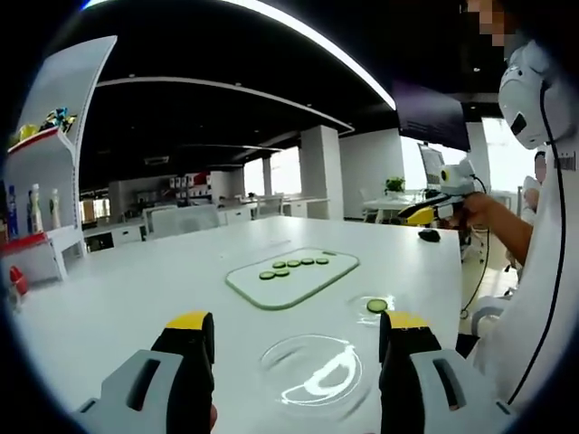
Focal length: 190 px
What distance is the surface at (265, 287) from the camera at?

348 mm

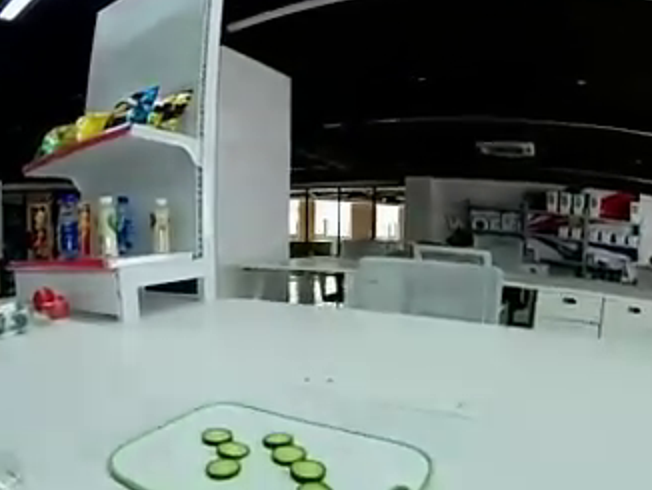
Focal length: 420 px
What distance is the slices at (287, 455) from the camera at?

365 mm

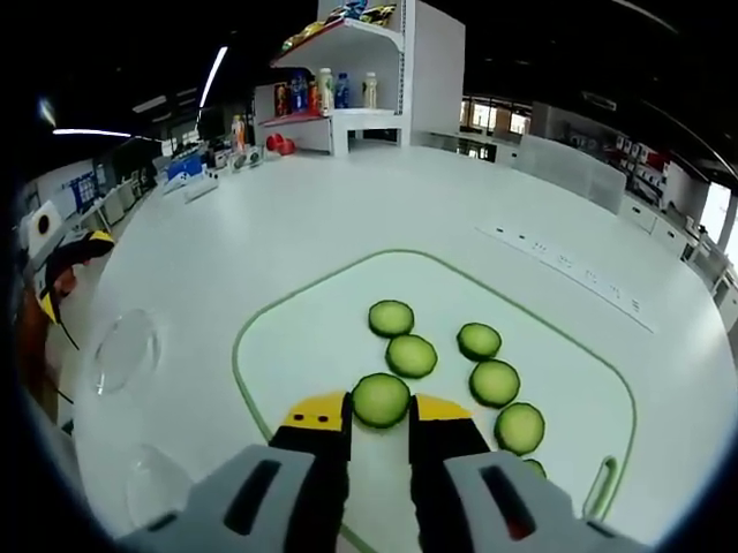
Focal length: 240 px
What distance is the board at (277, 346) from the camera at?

154 mm

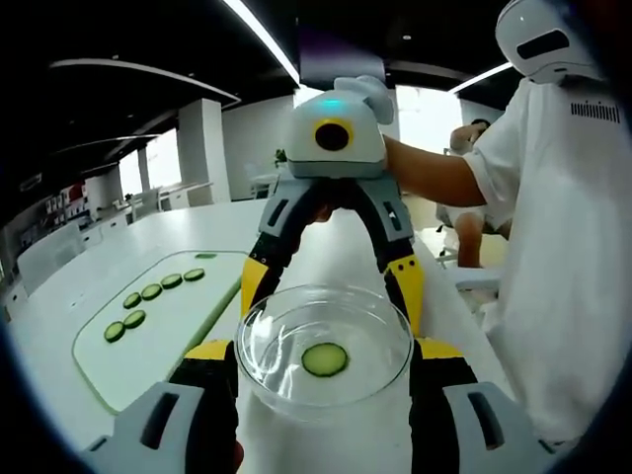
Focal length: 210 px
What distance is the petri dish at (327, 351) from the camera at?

132 mm

